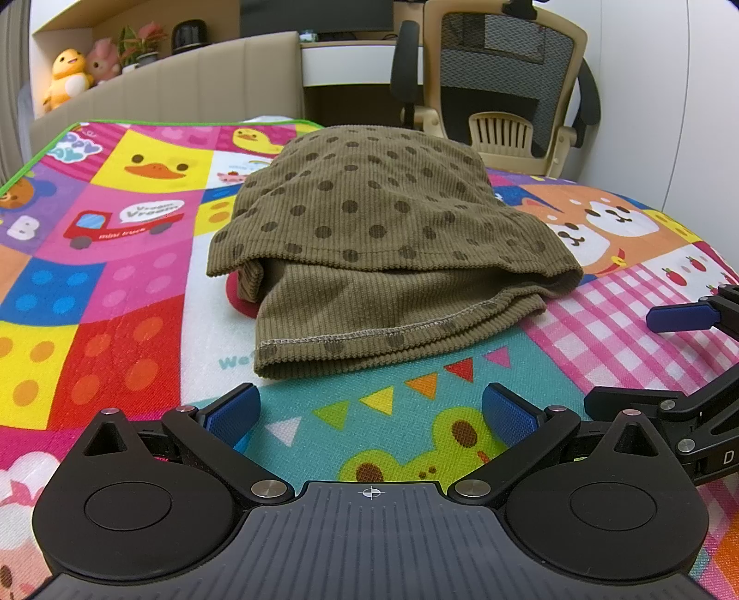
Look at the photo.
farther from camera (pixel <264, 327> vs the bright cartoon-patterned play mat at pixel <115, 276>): The bright cartoon-patterned play mat at pixel <115, 276>
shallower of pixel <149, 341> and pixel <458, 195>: Pixel <149, 341>
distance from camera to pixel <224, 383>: 15.9 centimeters
